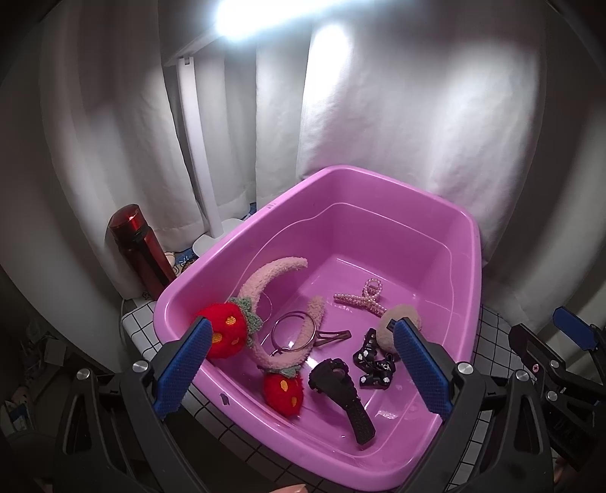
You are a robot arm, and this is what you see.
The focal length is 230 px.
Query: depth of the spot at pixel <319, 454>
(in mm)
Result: Depth: 101 mm.
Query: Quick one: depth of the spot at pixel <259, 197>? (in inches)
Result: The spot at pixel <259, 197> sits about 20.4 in away.
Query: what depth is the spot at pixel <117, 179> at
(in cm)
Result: Around 31.9 cm.
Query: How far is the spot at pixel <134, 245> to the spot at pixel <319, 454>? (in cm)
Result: Roughly 37.0 cm in a straight line.
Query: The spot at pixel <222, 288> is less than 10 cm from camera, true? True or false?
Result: False
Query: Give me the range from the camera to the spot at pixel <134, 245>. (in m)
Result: 0.301 m from the camera.
